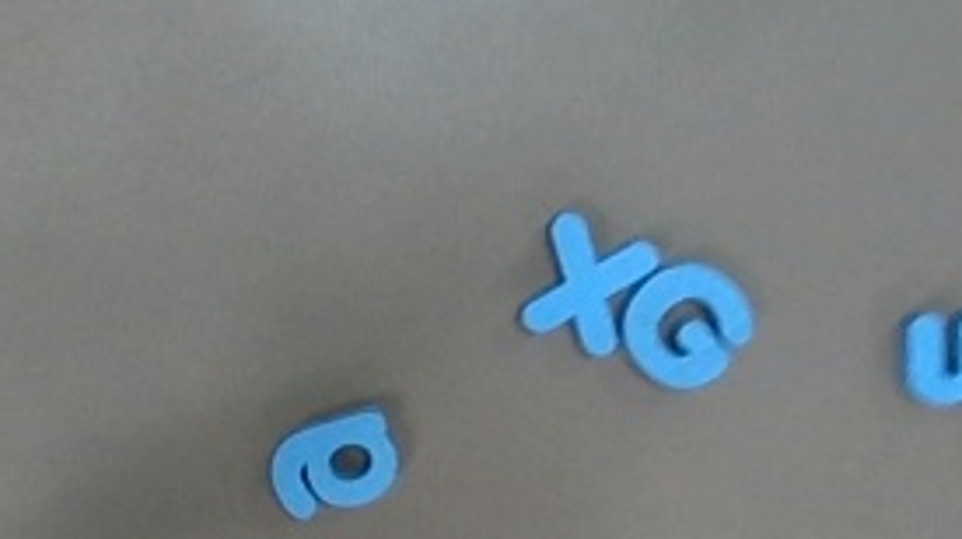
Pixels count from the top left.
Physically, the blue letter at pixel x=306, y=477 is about 3 centimeters in length.
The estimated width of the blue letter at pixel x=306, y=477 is 2 centimeters.
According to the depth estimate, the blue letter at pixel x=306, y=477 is 36 centimeters from the camera.
